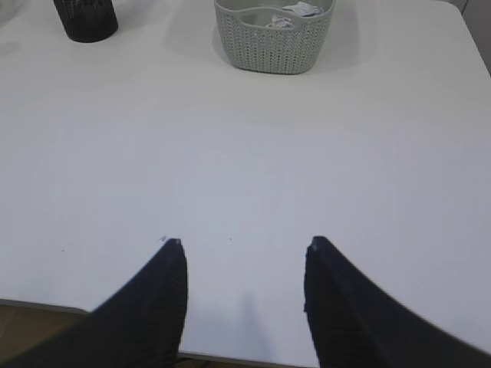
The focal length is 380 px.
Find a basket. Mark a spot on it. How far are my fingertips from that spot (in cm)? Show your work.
Where the fingertips would meet: pixel (243, 248), depth ≈ 12.1 cm
Basket: pixel (274, 35), depth ≈ 46.9 cm
Ahead = object depth - fingertip depth = 46.9 - 12.1 = 34.8 cm
Right of the fingertips ≈ 3.5 cm
Down from the fingertips ≈ -19.2 cm
Straight-line distance = sqrt(ahead^2 + right^2 + down^2) = sqrt(34.8^2 + 3.5^2 + (-19.2)^2) = 39.9 cm
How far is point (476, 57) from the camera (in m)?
0.55
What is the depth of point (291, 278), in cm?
34.9
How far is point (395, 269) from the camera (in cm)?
35.5
